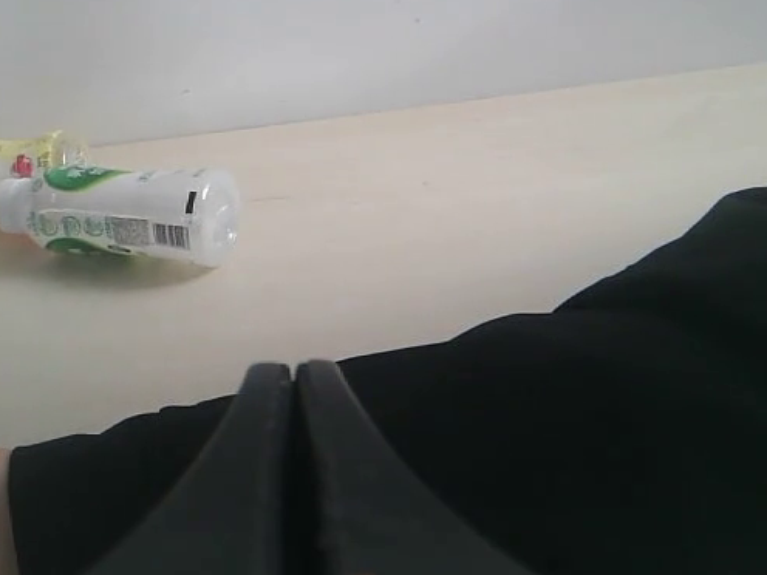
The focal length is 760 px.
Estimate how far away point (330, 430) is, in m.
0.093
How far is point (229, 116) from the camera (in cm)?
70.3
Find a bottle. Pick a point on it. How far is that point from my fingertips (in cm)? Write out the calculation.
Where the fingertips would meet: pixel (293, 421), depth ≈ 12.0 cm
Bottle: pixel (173, 214), depth ≈ 44.0 cm
Ahead = object depth − fingertip depth = 44.0 − 12.0 = 32.0 cm
Right of the fingertips ≈ -6.5 cm
Down from the fingertips ≈ -3.0 cm
Total distance = √(ahead² + right² + down²) = √(32.0² + (-6.5)² + (-3.0)²) = 32.8 cm
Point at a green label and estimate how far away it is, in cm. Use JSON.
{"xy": [74, 178], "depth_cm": 48.5}
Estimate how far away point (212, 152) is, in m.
0.674
